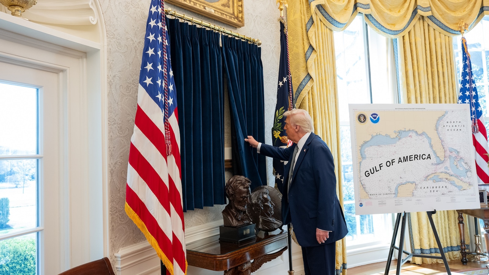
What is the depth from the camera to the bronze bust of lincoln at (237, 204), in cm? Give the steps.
Edge pixels: (235, 175), (237, 226)
Real size across the line of sight ≈ 37.6 cm
Size in the image = √((237 - 235)² + (226 - 175)²) = 51 px
Focal length ≈ 340 px
Depth = focal length × real size / size in the image = 340 × 37.6 / 51 = 250.7 cm
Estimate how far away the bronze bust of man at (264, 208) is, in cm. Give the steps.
Edge pixels: (265, 185), (266, 232)
Real size across the line of sight ≈ 37.2 cm
Size in the image = √((266 - 265)² + (232 - 185)²) = 47 px
Depth = focal length × real size / size in the image = 340 × 37.2 / 47 = 269.1 cm
